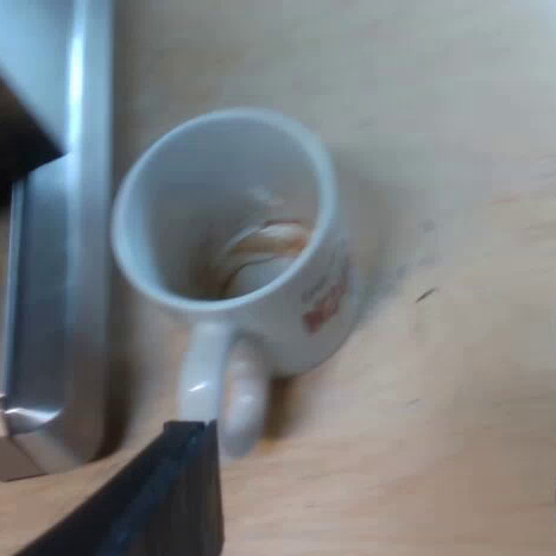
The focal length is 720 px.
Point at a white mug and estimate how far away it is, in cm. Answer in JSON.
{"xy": [233, 169], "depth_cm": 31.3}
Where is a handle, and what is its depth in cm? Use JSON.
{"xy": [225, 377], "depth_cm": 26.5}
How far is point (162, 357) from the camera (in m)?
0.356
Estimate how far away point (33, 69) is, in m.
0.324
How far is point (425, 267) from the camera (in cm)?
35.8
